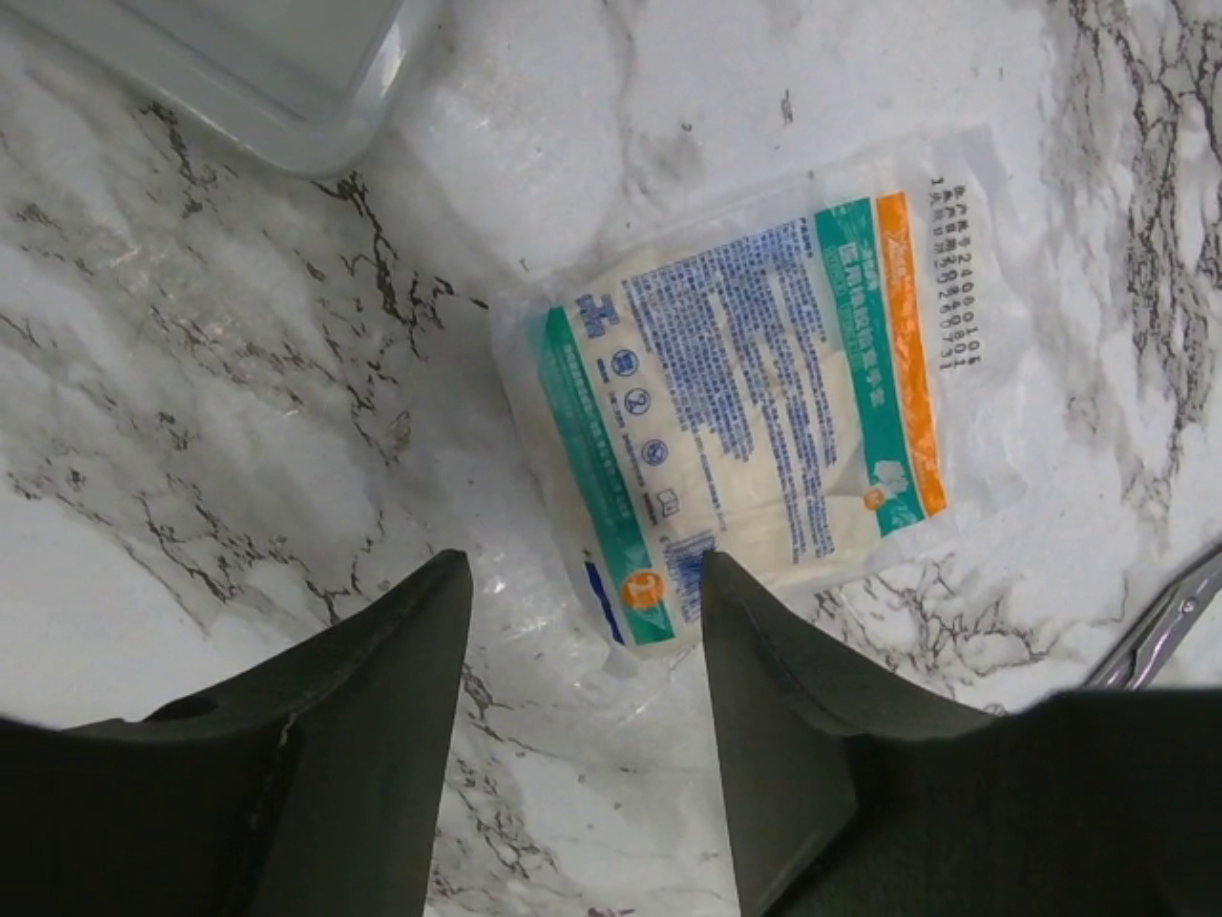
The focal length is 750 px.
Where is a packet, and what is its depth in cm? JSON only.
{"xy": [778, 386], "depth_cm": 16.6}
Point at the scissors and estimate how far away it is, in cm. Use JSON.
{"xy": [1152, 640], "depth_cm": 22.8}
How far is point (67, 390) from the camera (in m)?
0.14
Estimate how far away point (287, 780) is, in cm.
6.5
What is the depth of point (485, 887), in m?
0.20
